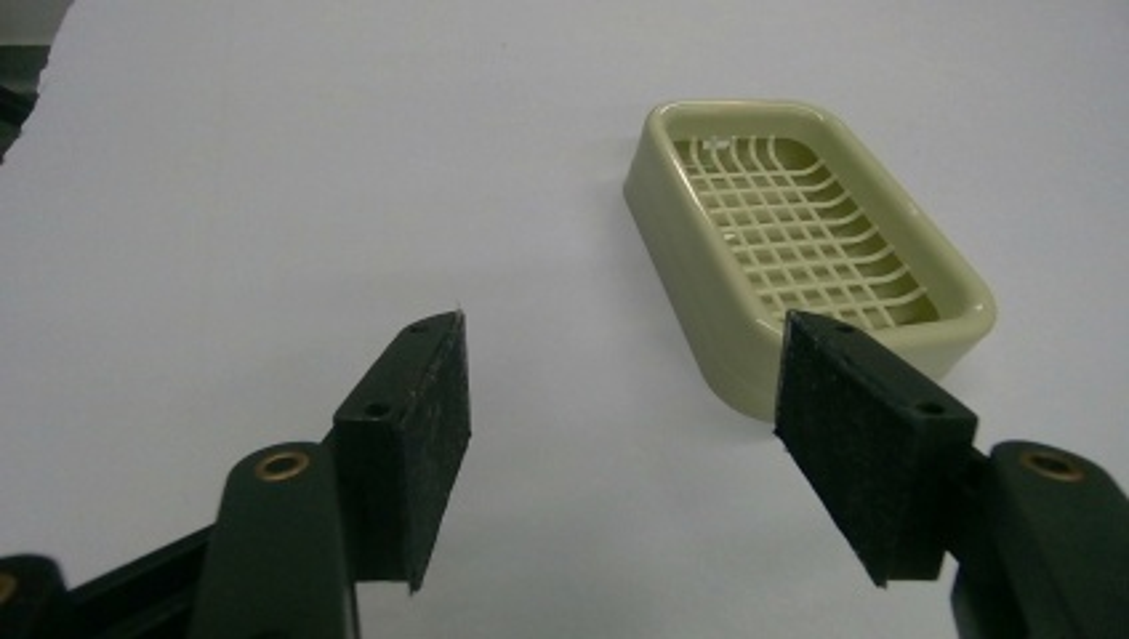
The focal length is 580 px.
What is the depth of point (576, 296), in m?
0.196
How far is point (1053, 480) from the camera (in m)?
0.062
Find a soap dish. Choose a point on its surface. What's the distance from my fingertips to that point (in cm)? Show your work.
Where the fingertips would meet: pixel (614, 358), depth ≈ 11.4 cm
Soap dish: pixel (781, 224), depth ≈ 20.9 cm
Forward = object depth - fingertip depth = 20.9 - 11.4 = 9.5 cm
Right of the fingertips ≈ 6.9 cm
Down from the fingertips ≈ -4.2 cm
Total distance = sqrt(forward^2 + right^2 + down^2) = sqrt(9.5^2 + 6.9^2 + (-4.2)^2) = 12.5 cm
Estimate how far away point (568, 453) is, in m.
0.159
